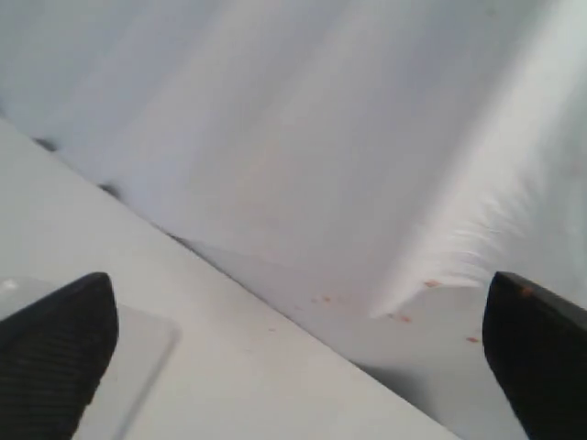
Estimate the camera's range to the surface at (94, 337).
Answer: approx. 4.3 in
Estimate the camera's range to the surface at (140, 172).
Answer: approx. 28.9 in
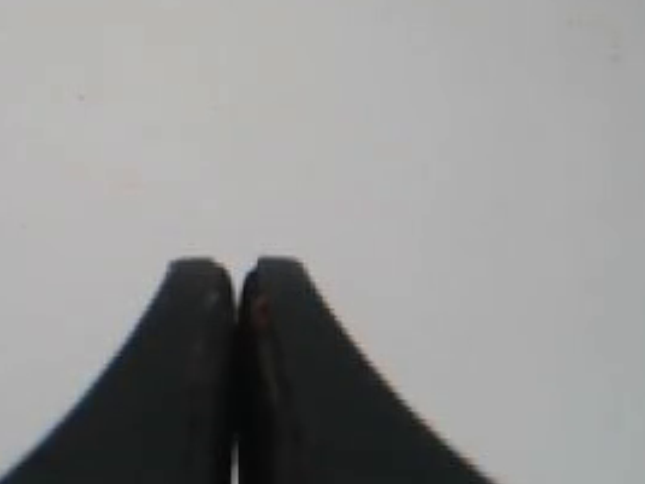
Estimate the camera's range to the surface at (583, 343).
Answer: approx. 14.8 in
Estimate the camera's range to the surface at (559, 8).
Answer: approx. 20.8 in
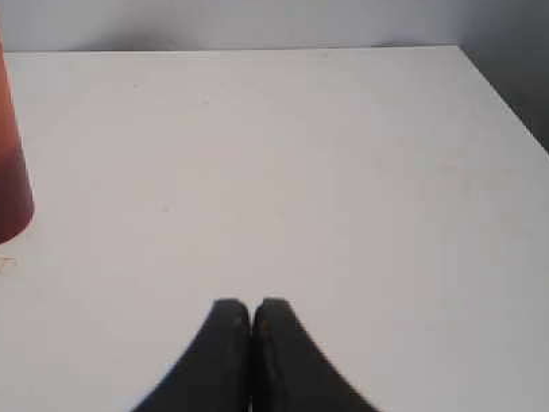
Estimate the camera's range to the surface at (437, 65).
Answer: approx. 27.1 in
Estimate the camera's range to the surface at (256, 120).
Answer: approx. 22.7 in
